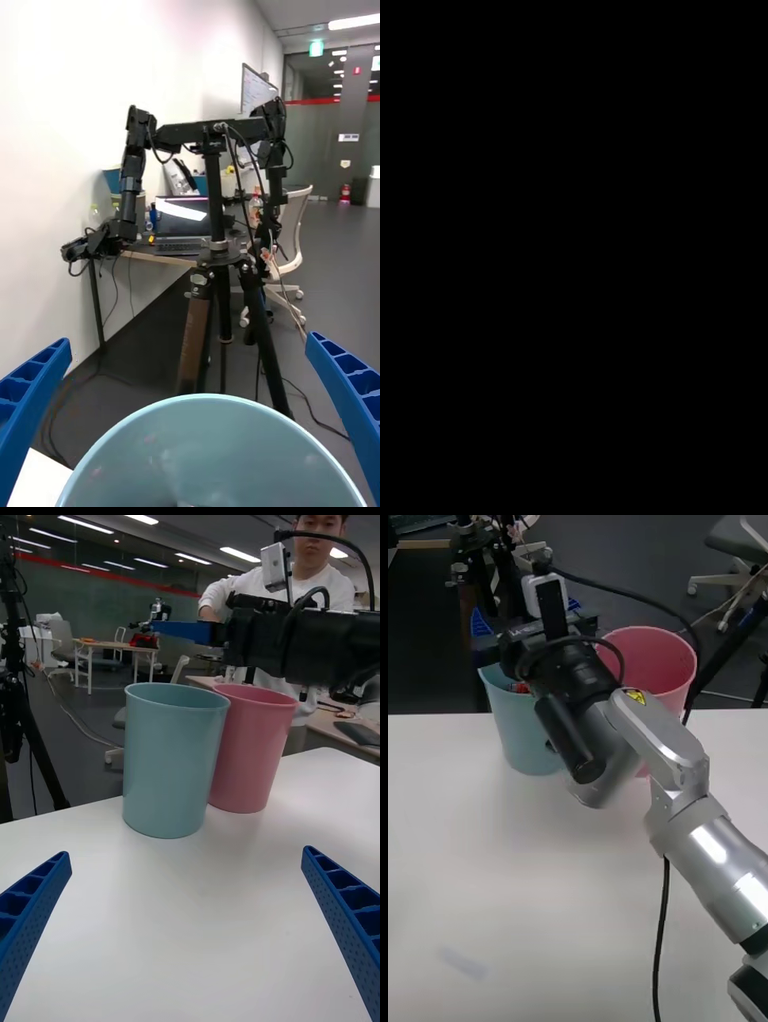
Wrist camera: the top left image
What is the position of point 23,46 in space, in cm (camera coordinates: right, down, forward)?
(-65.2, -83.3, 122.5)

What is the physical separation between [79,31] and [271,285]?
2041mm

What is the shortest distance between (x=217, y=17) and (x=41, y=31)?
2.187m

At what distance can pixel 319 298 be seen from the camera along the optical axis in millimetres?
2552

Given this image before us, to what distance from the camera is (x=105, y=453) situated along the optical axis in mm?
197

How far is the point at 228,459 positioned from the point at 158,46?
7.914 ft

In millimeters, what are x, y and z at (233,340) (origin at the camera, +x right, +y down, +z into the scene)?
(314, 565, 2089)

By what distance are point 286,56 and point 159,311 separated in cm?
592.7

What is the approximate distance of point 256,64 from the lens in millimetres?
4143

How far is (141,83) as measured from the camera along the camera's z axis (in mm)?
1943

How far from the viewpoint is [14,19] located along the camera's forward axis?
1180 millimetres

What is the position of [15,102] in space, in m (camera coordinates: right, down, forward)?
(-0.685, -0.613, 1.227)

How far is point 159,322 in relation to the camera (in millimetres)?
2229

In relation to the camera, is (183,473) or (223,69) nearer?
(183,473)

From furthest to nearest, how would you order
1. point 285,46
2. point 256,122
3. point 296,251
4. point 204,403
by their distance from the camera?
point 285,46 → point 296,251 → point 256,122 → point 204,403

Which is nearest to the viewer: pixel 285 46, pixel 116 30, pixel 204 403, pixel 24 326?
pixel 204 403

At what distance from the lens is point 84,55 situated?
1504 millimetres

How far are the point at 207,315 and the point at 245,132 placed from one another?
384 mm

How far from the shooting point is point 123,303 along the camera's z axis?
6.883ft

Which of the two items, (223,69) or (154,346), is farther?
(223,69)

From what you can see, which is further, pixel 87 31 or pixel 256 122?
pixel 87 31

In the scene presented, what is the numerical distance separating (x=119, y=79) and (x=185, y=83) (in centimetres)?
88.1

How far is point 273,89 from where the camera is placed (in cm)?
394.8
